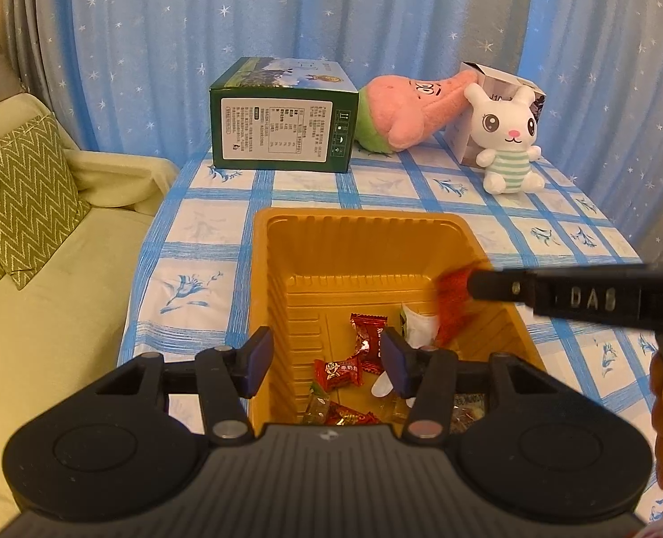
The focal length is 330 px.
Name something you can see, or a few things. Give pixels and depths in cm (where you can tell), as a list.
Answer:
- blurred red packet (453, 301)
- green carton (283, 118): 42.1 cm
- orange plastic tray (292, 256): 32.4 cm
- pink plush (404, 109): 48.6 cm
- white rabbit plush (509, 143): 45.3 cm
- zigzag cushion (24, 198)

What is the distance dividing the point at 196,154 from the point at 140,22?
0.618m

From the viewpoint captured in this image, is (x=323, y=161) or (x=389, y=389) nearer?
(x=389, y=389)

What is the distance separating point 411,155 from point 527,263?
0.293 meters

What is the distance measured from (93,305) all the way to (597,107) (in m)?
1.380

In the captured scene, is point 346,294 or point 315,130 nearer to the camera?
point 346,294

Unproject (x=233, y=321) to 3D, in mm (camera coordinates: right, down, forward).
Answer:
(-88, 48, 291)

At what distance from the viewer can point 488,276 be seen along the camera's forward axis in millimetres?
167

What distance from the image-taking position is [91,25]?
1.986 ft

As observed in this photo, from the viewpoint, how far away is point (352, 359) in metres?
0.263

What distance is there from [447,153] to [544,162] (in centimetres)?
32.0

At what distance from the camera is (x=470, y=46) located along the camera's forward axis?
1.844ft

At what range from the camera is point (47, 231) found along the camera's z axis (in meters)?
0.696

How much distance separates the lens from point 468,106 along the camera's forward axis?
49.9 centimetres

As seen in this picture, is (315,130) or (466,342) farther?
(315,130)

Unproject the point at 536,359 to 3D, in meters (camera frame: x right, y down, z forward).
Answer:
(0.159, 0.072, 0.218)

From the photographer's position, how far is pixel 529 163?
47.4 cm

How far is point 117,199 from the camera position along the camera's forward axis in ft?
2.852
